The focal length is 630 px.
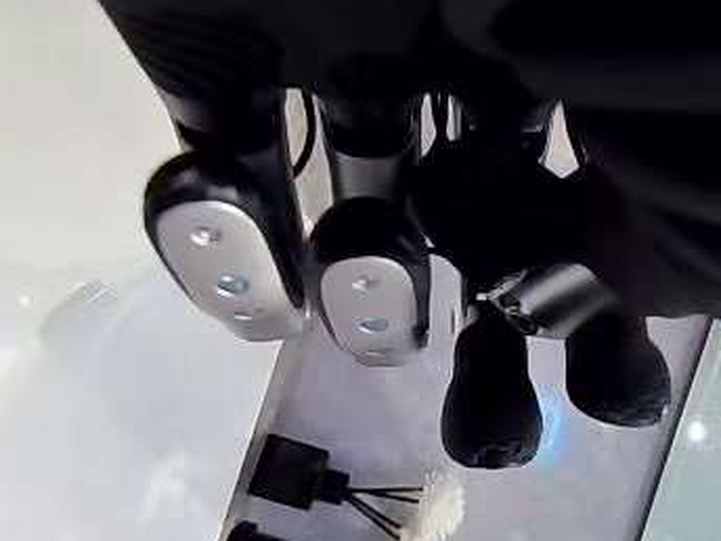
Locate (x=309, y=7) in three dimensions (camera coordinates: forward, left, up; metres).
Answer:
(0.073, 0.005, 0.027)

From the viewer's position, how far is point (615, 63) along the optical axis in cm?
5.6

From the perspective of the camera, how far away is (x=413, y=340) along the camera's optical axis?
112 millimetres

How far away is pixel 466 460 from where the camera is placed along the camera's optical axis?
0.344ft

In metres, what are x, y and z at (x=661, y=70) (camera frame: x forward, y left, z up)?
(0.054, -0.026, 0.017)

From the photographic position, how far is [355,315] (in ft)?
0.345

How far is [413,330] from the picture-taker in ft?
0.357

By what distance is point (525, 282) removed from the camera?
8.7cm

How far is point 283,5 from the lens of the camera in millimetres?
74

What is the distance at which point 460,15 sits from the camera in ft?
0.210

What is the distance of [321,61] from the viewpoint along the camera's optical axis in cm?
7.8
